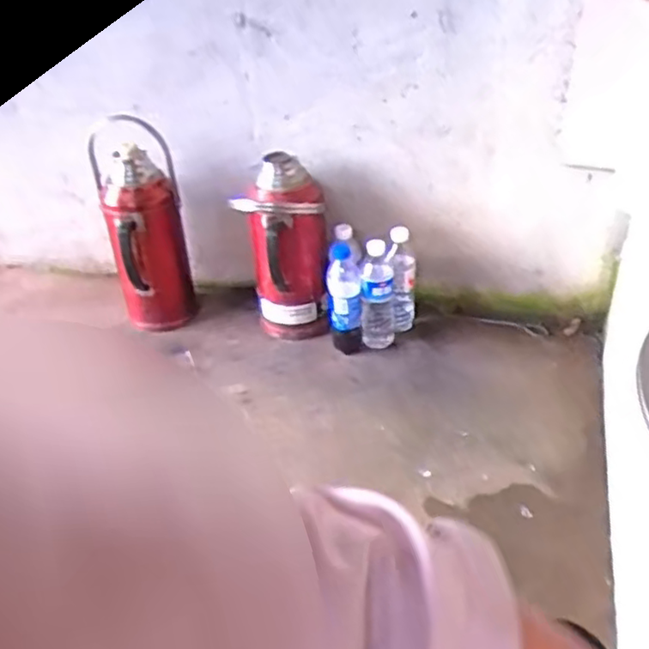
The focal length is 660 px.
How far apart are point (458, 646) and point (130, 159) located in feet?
3.868

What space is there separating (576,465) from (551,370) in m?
0.220

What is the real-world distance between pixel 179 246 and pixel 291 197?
273 mm

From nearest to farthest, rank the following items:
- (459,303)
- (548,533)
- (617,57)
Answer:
(548,533) → (617,57) → (459,303)

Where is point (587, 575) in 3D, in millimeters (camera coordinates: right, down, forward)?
(366, 349, 916)

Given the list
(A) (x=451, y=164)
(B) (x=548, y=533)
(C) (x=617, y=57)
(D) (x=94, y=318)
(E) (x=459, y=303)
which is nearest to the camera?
(B) (x=548, y=533)

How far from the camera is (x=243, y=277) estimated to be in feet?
4.906

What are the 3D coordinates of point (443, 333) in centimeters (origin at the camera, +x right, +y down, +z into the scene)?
(24.9, 1.9, 138.2)

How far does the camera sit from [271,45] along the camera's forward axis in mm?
1237

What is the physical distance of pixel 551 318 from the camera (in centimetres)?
137.7

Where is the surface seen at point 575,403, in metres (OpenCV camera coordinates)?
(0.453, 0.143, 1.189)

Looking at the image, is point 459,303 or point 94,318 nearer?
point 459,303

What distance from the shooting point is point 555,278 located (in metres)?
1.351

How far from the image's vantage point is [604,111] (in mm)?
1163

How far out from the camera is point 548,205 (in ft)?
4.197

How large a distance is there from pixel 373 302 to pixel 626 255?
0.492m

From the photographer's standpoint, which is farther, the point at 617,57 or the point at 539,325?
the point at 539,325

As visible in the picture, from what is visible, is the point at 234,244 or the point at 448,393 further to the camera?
the point at 234,244

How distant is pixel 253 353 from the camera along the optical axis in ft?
4.434

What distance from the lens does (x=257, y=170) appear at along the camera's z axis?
50.45 inches

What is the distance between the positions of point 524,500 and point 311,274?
0.560 meters

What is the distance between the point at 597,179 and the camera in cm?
122.3

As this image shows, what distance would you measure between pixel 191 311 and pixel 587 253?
81.7cm
